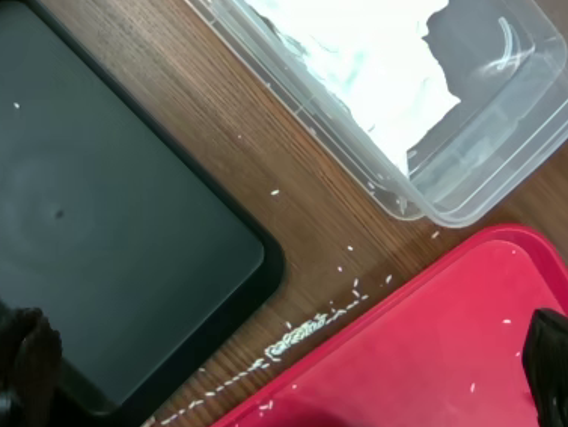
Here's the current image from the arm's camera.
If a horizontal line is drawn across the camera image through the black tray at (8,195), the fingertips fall below it.
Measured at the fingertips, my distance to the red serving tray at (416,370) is 30.8 centimetres.
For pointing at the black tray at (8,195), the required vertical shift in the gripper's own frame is down.
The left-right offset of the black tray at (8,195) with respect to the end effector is 18.6 centimetres left.
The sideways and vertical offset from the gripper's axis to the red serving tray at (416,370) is 9.3 centimetres right and 22.7 centimetres down.
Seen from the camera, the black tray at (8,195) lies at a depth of 31.9 centimetres.
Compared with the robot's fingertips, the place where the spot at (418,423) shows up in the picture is lower.
